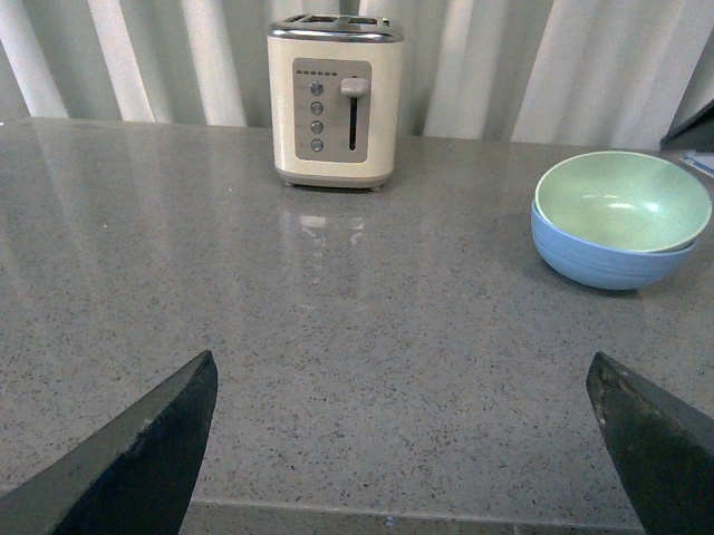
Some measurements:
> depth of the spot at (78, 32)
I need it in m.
0.739 meters
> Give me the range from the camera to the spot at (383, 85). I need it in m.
0.469 meters
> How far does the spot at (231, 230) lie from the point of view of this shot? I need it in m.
0.466 meters
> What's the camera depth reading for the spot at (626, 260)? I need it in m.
0.334 meters
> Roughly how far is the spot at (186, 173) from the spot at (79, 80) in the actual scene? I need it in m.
0.383 meters
